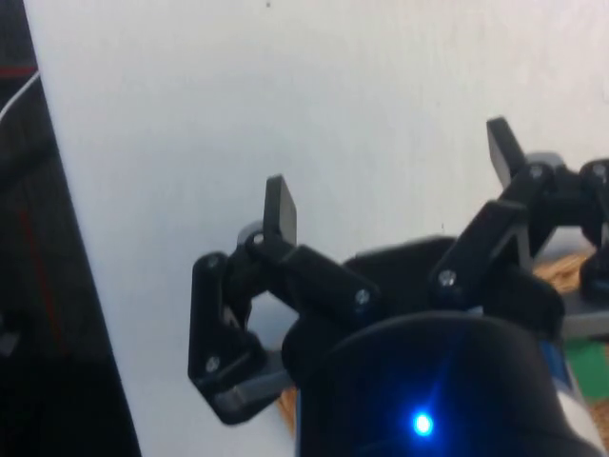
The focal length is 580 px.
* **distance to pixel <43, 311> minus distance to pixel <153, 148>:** 105.5 centimetres.
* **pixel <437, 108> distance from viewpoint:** 40.3 centimetres.
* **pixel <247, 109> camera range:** 41.4 centimetres.
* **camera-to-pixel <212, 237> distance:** 46.7 centimetres.
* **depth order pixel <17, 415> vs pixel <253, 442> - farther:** Pixel <17, 415>.
